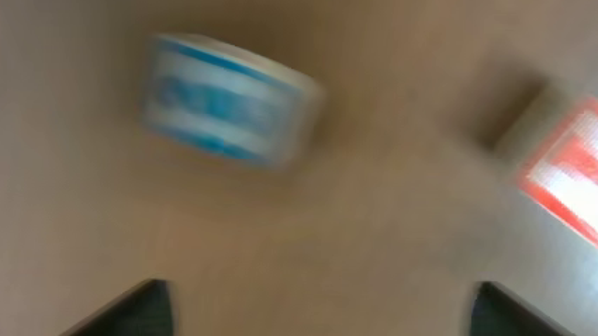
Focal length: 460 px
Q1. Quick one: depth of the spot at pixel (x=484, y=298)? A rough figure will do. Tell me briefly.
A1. The spot at pixel (x=484, y=298) sits about 0.09 meters away.

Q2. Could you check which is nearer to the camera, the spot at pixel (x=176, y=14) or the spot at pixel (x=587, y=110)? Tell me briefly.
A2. The spot at pixel (x=587, y=110) is in front.

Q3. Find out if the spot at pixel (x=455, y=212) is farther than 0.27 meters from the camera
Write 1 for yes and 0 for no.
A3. 0

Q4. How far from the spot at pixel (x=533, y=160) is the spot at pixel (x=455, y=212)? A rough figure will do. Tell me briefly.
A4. My estimate is 0.03 meters.

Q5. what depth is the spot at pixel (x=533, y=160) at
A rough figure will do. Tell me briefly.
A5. About 0.15 meters from the camera.

